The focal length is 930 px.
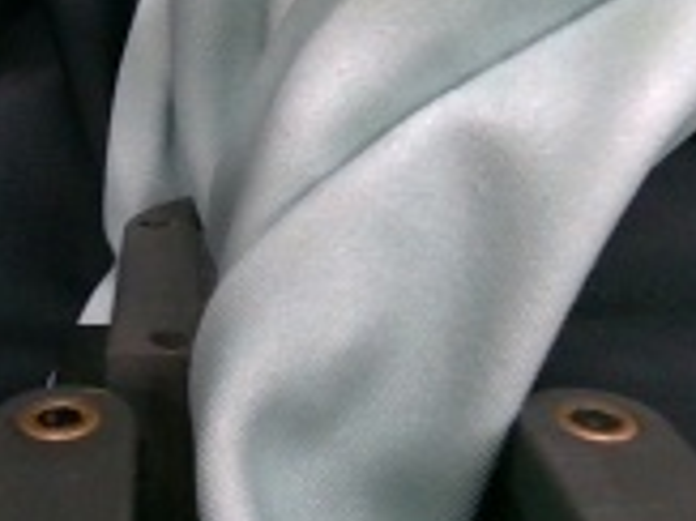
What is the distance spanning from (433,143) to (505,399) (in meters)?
0.02

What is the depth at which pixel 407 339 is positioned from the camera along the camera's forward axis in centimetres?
7.7

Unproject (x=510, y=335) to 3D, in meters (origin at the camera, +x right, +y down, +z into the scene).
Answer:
(0.013, 0.006, 0.077)

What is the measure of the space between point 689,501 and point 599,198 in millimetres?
24

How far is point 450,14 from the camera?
0.08m

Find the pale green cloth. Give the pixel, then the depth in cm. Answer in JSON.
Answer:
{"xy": [420, 313], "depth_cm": 7.7}

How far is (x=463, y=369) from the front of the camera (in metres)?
0.08

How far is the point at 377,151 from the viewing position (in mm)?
76

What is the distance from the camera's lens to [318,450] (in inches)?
2.95

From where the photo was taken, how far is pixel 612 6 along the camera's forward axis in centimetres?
7.9

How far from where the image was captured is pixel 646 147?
77mm

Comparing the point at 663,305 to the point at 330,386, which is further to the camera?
the point at 663,305

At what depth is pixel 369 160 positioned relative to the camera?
0.08m

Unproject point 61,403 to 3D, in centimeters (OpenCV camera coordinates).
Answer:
(-2.2, 1.1, 6.9)
